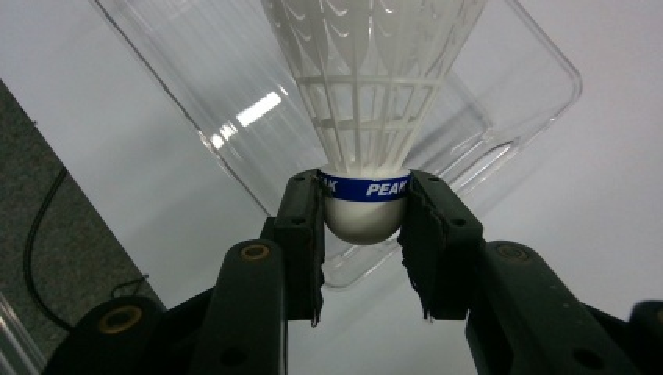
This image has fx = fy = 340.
How much distance separates the camera from the spot at pixel <341, 324>? Tell me briefly.
Answer: Roughly 21.7 centimetres from the viewpoint.
Give a pixel on the tray, and its distance along the optical axis in centimetres.
Answer: <530, 100>, 23.9 centimetres
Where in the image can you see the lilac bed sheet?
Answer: There isn't a lilac bed sheet in this view.
